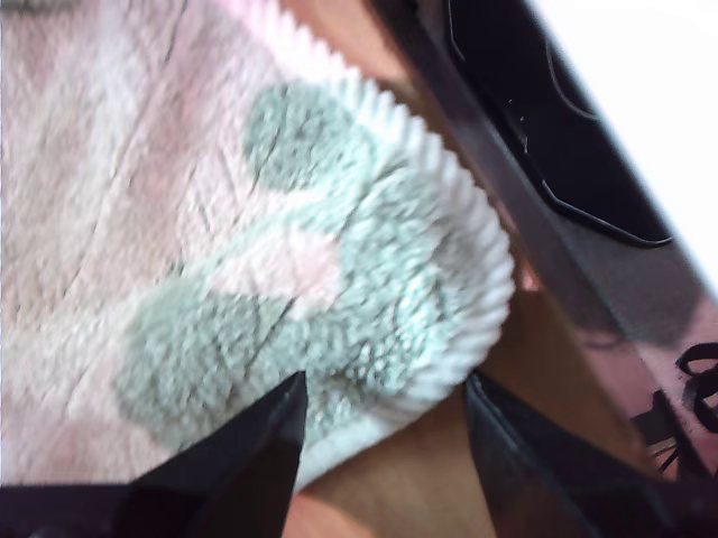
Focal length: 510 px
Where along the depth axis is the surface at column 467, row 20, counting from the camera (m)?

0.715 meters

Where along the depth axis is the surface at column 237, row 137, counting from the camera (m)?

0.152 meters

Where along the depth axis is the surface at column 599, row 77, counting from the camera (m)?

0.124 meters

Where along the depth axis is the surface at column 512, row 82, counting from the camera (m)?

0.710 meters

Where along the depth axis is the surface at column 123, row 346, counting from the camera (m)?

0.175 meters

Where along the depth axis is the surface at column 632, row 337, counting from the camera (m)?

0.845 meters

